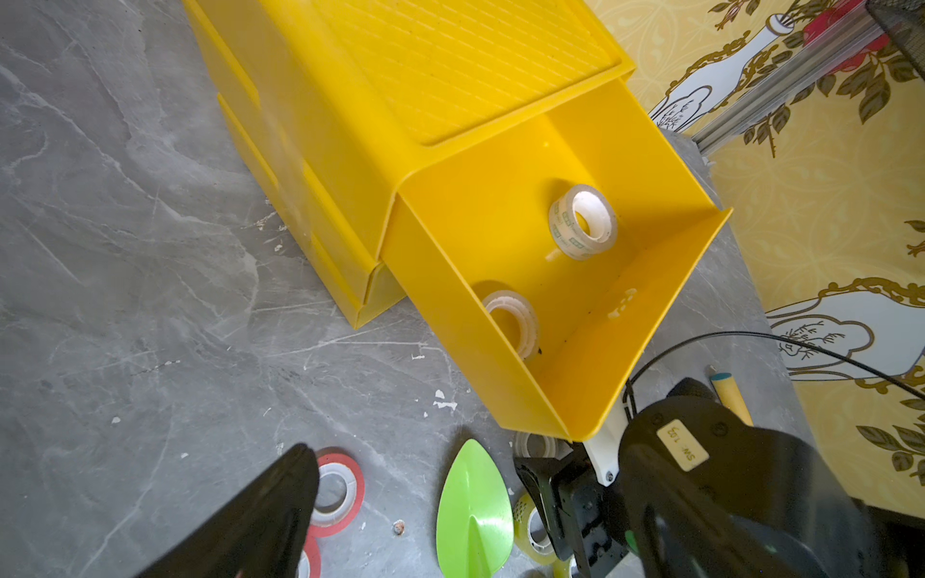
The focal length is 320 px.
What offset, measured in the gripper's frame, separates the fingertips from the bright green plastic trowel?
a: right: 0.3 in, then up: 8.4 in, then forward: 4.1 in
b: right: 0.3 in, then down: 8.4 in, then forward: 4.1 in
b
What is the depth gap between the gripper fingertips and the yellow roll located at <541, 552>, along the approach direction only?
a: 3.5 in
b: 7.8 in
c: 5.2 in
d: 2.3 in
a
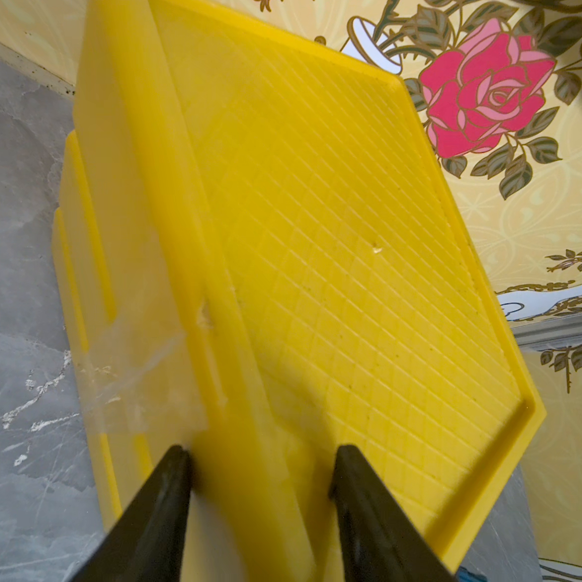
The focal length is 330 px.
What offset, measured in the gripper's frame, separates the fingertips from the pulled-out yellow plastic drawer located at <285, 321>?
a: right: 0.4 in, then down: 1.0 in, then forward: 1.2 in
b: right: 0.4 in, then up: 1.0 in, then forward: 1.2 in
b
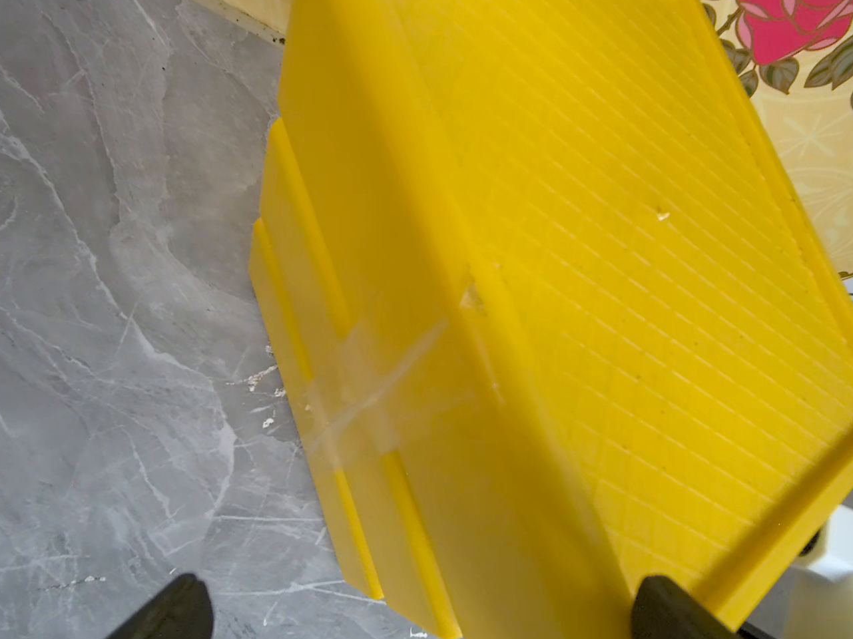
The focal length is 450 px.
What offset, measured in the gripper's frame, separates the fingertips from the yellow plastic drawer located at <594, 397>?
a: right: 1.9 in, then up: 1.0 in, then forward: 1.4 in
b: left: 1.9 in, then up: 1.0 in, then forward: 1.4 in
c: left: 1.9 in, then down: 1.0 in, then forward: 1.4 in
d: right: 1.9 in, then down: 1.0 in, then forward: 1.4 in
a
